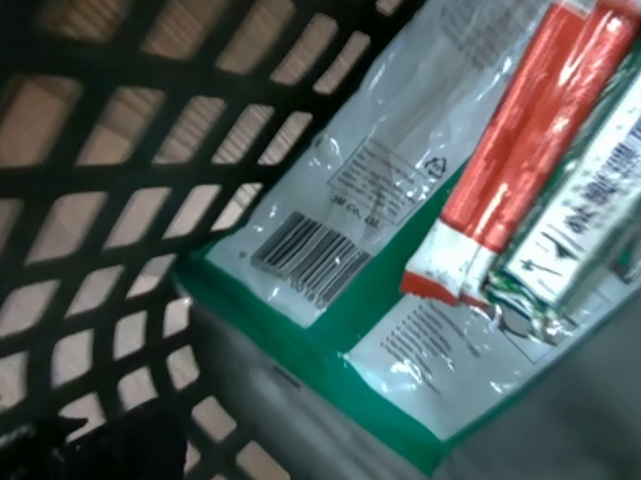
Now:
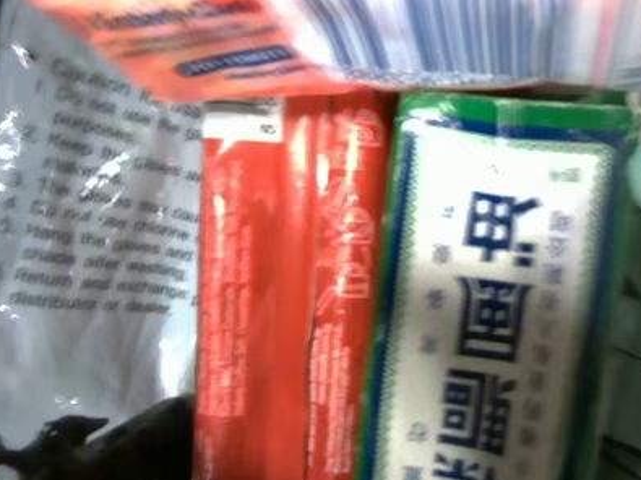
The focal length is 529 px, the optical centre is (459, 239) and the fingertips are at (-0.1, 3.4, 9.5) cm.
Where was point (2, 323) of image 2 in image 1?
[433, 36]
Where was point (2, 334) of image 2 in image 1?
[431, 41]
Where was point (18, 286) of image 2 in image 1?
[447, 22]
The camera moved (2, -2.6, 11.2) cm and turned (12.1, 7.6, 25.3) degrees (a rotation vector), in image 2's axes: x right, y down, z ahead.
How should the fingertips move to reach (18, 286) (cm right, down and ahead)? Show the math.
Same point in image 1: (447, 22)
Lens distortion: small
Without the rotation = (447, 22) rotated by (-12.1, -7.6, -25.3) degrees = (316, 177)
Shift in x = 316 − 18 = 298 px
Pixels from centre = 316 − 459 = -143 px
Depth = (focal length × move right − pixels from centre × move ahead) / shift = (529 × 2 − (-143) × 11.2) / 298 = (1058 − (-1601.6)) / 298 = 2659.6 / 298 = 8.9 cm
Right of the camera ≈ -7.6 cm
Down from the camera ≈ 0.8 cm
From the fingertips = (right, down, depth) − fingertips = (-7.6, 0.8, 8.9) − (-0.1, 3.4, 9.5) = (-7.5, -2.6, -0.6) cm
Between the fingers? no
